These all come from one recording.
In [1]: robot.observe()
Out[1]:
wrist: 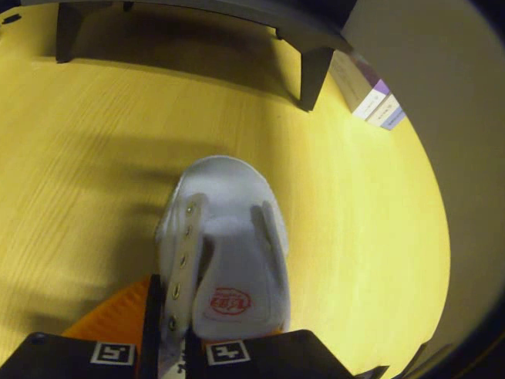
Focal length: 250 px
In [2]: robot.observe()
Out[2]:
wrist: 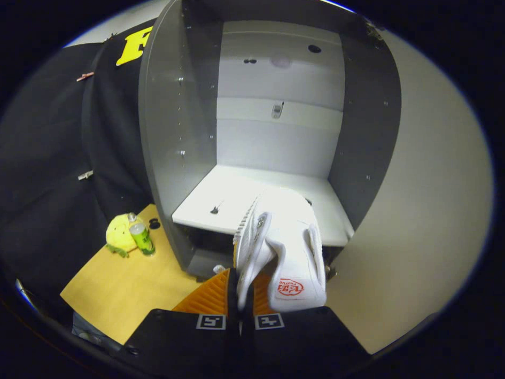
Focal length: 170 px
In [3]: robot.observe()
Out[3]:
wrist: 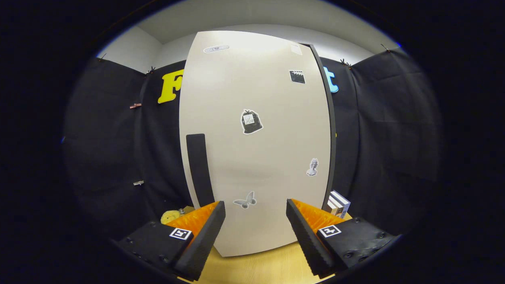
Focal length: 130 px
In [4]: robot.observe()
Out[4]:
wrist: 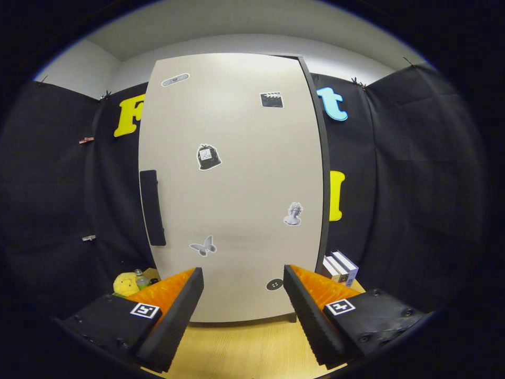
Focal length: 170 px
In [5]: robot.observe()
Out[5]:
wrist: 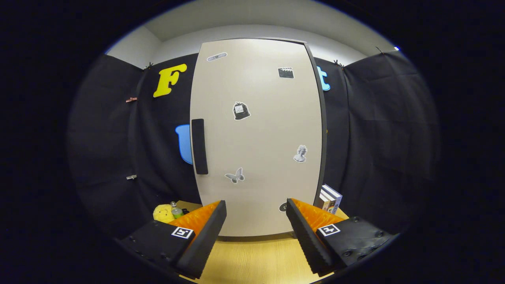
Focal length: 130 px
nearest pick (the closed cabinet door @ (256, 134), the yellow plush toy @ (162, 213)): the closed cabinet door
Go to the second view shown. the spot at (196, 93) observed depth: 28.8 cm
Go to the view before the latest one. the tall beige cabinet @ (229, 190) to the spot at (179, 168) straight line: 9.9 cm
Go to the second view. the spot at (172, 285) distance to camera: 43.6 cm
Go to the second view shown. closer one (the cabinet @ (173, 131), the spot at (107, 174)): the cabinet @ (173, 131)
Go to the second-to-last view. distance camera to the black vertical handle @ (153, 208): 26.4 cm
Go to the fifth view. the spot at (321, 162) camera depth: 32.5 cm
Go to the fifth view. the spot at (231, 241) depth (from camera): 43.4 cm
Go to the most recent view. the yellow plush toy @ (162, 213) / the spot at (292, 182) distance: 68.4 cm
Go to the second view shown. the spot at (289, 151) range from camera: 46.5 cm
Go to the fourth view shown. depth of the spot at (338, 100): 84.9 cm
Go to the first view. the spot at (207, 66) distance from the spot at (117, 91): 13.3 cm
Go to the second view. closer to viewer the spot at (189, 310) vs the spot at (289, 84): the spot at (189, 310)
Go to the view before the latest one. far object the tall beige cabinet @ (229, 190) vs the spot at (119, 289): the spot at (119, 289)
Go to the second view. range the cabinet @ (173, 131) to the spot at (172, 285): 51.2 cm
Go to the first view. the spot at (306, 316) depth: 18.9 cm
